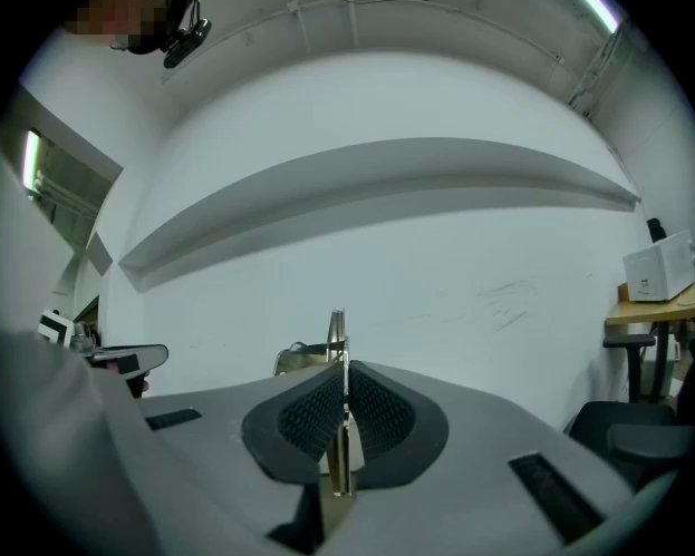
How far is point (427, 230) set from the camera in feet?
1.550

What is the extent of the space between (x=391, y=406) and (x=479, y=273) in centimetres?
52.2

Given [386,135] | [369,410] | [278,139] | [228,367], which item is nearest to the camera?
[369,410]

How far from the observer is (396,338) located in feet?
1.376

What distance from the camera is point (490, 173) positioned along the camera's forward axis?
47.8 centimetres

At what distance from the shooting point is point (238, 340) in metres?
0.466

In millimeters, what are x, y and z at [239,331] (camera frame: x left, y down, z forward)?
(347, 172, 472)

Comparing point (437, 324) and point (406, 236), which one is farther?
point (406, 236)

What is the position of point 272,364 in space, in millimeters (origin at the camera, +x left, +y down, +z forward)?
(219, 255, 437)

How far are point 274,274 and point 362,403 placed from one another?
18.89 inches

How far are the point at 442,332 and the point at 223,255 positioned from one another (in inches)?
30.18

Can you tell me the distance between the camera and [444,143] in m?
0.368

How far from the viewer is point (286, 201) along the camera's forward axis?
1.746 ft

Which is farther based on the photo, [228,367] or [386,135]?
[228,367]

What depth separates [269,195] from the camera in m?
0.489

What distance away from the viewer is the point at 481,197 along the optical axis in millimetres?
474

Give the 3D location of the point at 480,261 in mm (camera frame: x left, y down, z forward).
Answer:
(-405, -51, 433)

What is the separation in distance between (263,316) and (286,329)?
84 mm

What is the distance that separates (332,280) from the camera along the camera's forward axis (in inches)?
18.61

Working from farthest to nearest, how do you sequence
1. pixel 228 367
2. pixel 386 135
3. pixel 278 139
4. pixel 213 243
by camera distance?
pixel 213 243 → pixel 228 367 → pixel 278 139 → pixel 386 135

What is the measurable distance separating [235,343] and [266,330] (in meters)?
0.129

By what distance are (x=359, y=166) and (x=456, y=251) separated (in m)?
0.385
